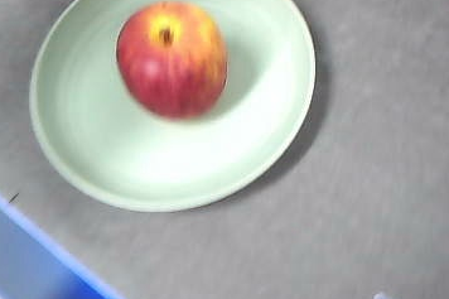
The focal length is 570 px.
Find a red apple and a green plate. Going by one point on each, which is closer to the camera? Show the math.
Red apple: at (172, 48), depth ≈ 34.3 cm
Green plate: at (129, 158), depth ≈ 40.1 cm
Compare the depths: 34.3 < 40.1
Closer: red apple
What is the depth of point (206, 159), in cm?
39.1
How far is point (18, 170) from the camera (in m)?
0.417
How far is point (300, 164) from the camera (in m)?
0.382
